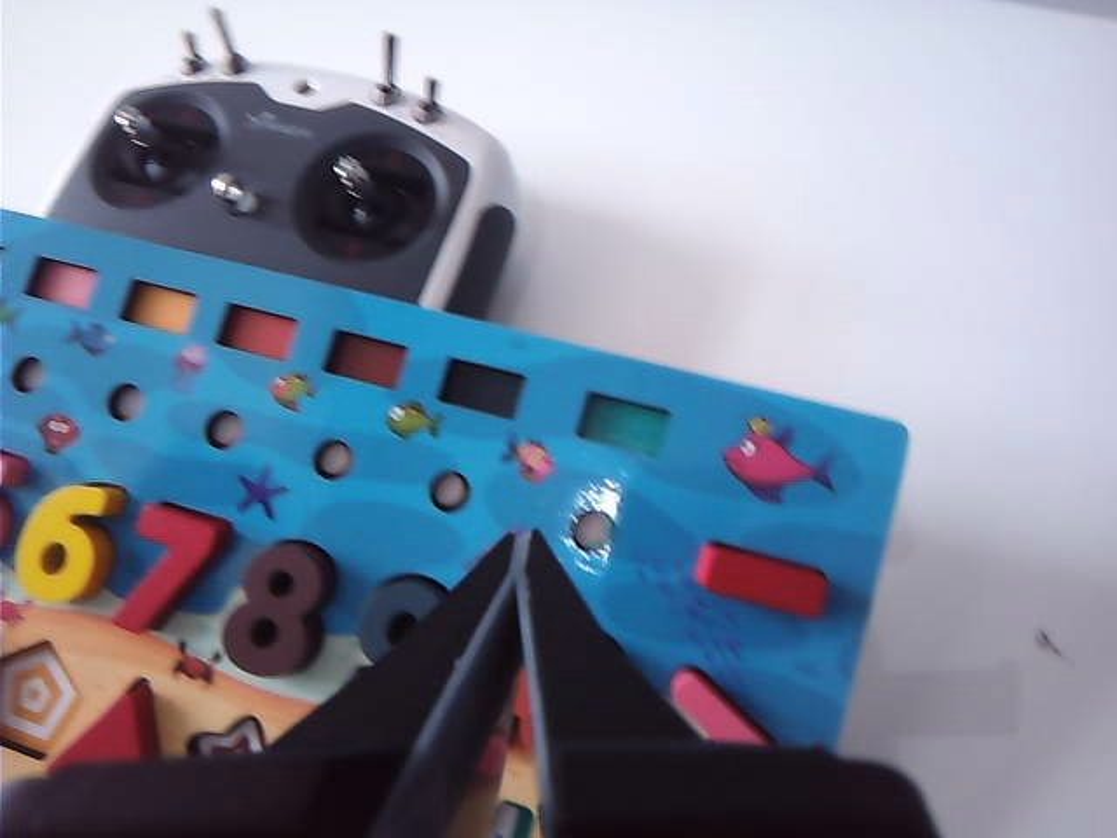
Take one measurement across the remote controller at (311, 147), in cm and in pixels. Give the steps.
Physical size ≈ 16.2 cm
Edges: (115, 101), (514, 196)
Size in the image = √((514 - 115)² + (196 - 101)²) = 410 px
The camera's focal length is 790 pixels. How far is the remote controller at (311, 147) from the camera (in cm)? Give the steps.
Distance from the camera = focal length × physical size / size in the image = 790 × 16.2 / 410 = 31.2 cm
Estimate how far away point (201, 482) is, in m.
0.254
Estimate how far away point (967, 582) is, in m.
0.265
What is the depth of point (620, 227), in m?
0.336
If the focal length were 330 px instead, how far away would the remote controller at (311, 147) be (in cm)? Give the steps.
Distance from the camera = focal length × physical size / size in the image = 330 × 16.2 / 410 = 13.0 cm
